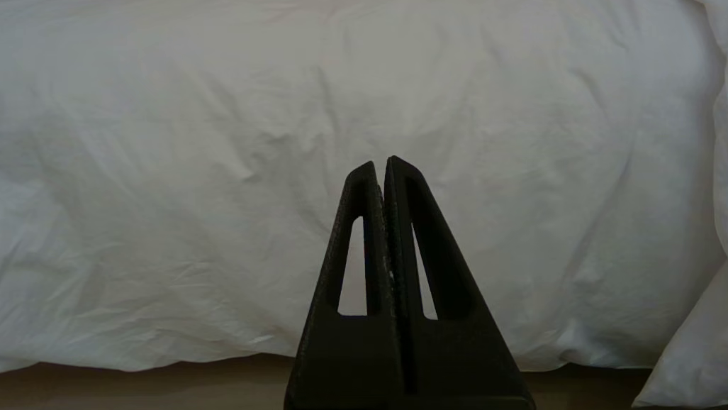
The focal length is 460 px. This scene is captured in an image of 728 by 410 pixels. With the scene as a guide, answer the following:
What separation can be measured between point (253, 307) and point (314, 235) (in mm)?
111

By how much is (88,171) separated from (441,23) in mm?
403

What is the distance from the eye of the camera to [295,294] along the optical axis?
0.512 metres

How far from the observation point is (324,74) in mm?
467

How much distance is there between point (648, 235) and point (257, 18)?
0.481 meters

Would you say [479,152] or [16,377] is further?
[16,377]

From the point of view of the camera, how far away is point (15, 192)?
48.3 centimetres

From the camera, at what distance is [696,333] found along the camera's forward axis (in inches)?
17.14

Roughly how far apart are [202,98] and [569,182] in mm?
378

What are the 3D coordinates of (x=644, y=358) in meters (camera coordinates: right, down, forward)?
(0.325, 0.178, 0.553)

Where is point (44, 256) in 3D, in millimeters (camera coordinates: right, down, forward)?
(-361, 58, 503)

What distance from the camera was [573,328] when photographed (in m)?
0.540

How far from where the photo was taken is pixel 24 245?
19.56 inches

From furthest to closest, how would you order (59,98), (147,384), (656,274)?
(147,384), (656,274), (59,98)

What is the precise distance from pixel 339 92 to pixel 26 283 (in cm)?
42.2

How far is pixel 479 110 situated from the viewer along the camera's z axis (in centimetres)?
46.9

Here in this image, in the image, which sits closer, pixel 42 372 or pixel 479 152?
pixel 479 152

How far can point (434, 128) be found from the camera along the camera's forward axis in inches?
18.40

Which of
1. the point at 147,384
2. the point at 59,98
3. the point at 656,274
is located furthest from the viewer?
the point at 147,384

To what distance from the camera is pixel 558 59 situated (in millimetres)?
473

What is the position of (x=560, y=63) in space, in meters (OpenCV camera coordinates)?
(0.197, -0.143, 0.472)

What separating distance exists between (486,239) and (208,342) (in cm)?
34.4

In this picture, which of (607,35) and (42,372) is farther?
(42,372)
